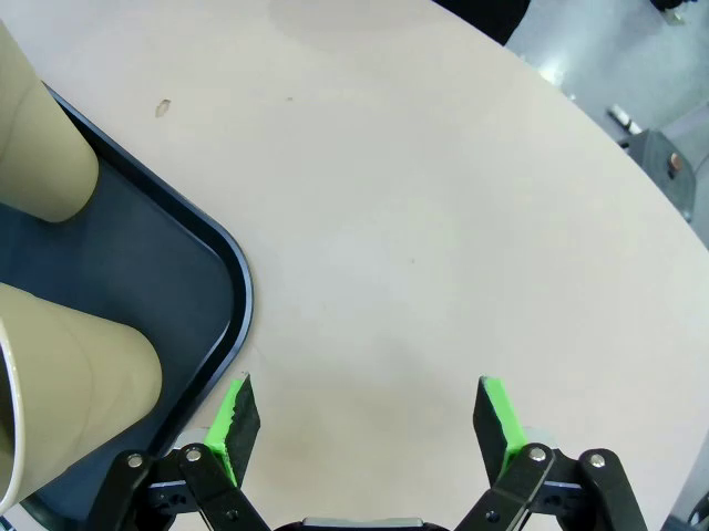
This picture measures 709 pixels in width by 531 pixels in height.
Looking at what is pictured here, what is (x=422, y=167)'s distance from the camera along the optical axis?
0.276 meters

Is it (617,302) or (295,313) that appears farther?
(617,302)

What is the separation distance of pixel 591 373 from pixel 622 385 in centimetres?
3.9

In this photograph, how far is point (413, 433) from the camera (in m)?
0.246

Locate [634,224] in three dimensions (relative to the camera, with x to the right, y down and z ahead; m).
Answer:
(0.249, -0.046, 0.297)

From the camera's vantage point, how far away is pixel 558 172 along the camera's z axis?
293 mm

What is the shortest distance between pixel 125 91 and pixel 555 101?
366 millimetres

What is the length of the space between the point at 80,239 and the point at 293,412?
19.1 centimetres

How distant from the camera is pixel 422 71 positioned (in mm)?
291

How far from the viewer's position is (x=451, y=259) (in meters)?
0.268

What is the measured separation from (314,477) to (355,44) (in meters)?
0.322

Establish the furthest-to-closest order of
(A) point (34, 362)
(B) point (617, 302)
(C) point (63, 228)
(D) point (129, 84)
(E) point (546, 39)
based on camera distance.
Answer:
(E) point (546, 39) > (B) point (617, 302) > (D) point (129, 84) > (C) point (63, 228) > (A) point (34, 362)

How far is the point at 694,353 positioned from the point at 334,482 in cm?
35.5

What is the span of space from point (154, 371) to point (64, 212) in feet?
0.424

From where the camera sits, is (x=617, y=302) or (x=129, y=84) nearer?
(x=129, y=84)

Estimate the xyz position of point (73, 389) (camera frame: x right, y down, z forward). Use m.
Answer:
(-0.100, 0.041, 0.114)

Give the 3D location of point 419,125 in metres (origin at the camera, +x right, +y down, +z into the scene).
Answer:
(0.047, -0.112, 0.282)

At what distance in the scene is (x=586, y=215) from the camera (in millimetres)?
290

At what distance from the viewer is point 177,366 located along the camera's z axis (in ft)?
0.759

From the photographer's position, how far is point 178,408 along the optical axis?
22.6 centimetres

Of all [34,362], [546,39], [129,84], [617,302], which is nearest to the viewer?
[34,362]

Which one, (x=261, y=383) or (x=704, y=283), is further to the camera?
(x=704, y=283)

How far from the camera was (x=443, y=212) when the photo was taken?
272 mm
